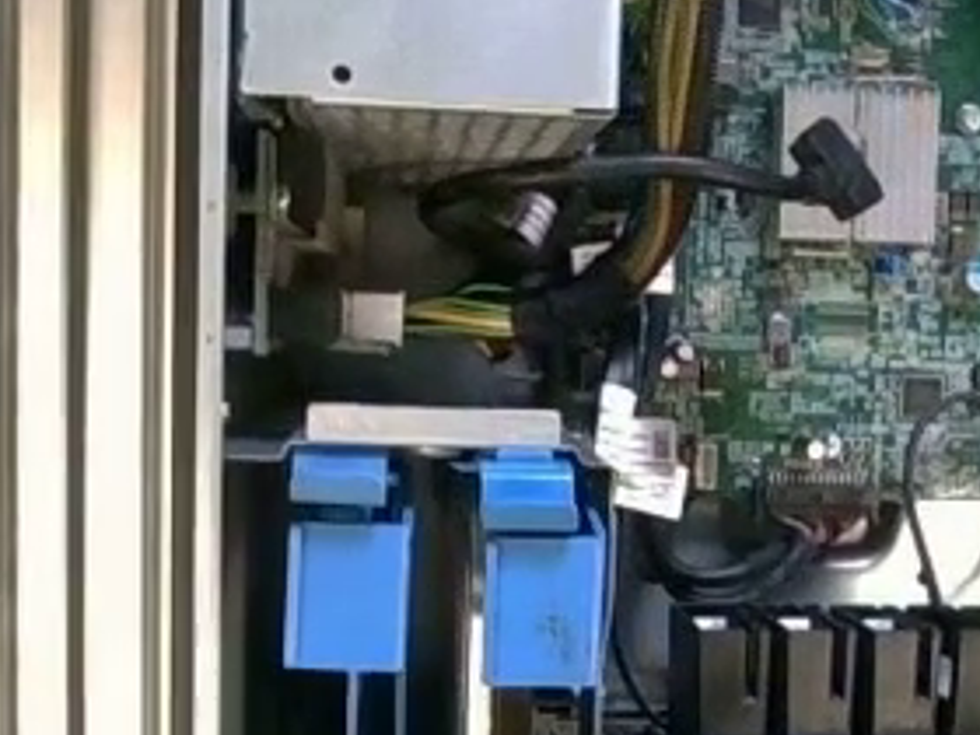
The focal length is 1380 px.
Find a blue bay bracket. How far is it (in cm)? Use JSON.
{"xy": [547, 572], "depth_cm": 24.4}
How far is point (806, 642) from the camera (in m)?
0.319
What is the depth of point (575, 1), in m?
0.228
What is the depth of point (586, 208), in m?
0.380
